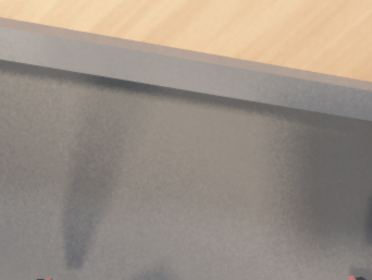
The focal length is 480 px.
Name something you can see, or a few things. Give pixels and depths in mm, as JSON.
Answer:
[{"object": "tray", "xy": [157, 214], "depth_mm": 149}]

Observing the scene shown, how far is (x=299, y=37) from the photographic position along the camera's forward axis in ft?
0.460

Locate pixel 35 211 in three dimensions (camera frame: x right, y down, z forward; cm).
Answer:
(-4.6, 2.2, 14.8)

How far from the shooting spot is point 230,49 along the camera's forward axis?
0.141m

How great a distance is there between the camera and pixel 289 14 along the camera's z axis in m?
0.138

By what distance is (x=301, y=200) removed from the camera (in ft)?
0.491

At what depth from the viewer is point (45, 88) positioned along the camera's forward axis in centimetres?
13.9

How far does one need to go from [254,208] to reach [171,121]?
38 millimetres

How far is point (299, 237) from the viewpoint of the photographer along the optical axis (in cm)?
15.3

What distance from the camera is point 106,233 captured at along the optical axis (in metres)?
0.151

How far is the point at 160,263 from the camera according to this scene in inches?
6.05

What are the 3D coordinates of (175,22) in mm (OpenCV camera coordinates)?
(-3, -33, 138)
